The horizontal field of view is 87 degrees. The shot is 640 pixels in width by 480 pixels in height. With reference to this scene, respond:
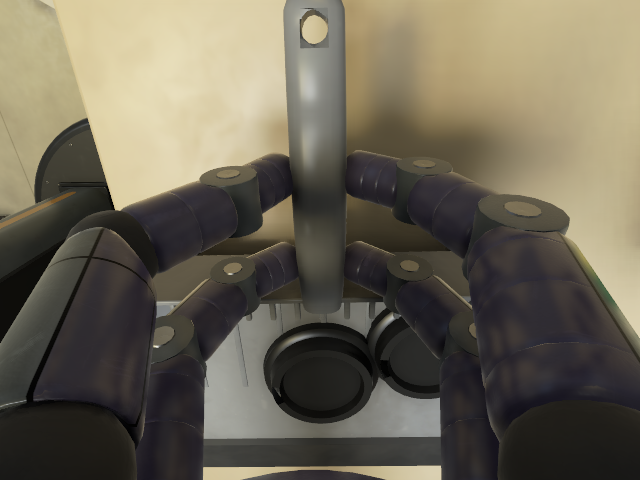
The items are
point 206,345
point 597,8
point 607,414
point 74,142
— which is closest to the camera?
point 607,414

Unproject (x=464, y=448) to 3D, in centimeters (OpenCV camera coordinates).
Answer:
(3.5, 5.0, 8.1)

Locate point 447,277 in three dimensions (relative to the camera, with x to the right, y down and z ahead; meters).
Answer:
(0.068, 0.020, 0.179)

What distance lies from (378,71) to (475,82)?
2.16 inches

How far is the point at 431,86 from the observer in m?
0.189

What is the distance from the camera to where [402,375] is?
0.229 meters

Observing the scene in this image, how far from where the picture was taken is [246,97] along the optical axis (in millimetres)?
193

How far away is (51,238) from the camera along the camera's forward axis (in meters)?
0.692

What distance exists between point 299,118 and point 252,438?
10.50 inches

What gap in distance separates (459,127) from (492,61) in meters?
0.036

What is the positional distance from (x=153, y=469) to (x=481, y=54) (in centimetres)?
22.4

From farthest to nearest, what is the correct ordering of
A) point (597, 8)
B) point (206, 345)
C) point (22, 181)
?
point (22, 181) > point (597, 8) > point (206, 345)

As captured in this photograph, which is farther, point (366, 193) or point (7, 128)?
point (7, 128)

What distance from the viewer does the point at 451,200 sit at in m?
0.098

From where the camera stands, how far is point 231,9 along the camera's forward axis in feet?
0.571

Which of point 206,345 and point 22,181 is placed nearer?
point 206,345

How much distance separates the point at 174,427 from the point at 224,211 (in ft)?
0.197

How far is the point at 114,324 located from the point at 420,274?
11.0 cm

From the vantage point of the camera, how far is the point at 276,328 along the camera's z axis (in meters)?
0.229

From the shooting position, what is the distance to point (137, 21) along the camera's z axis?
0.580 ft

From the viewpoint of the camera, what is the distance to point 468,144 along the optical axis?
203 mm

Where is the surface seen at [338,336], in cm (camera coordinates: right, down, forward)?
(1.2, 6.4, 22.2)
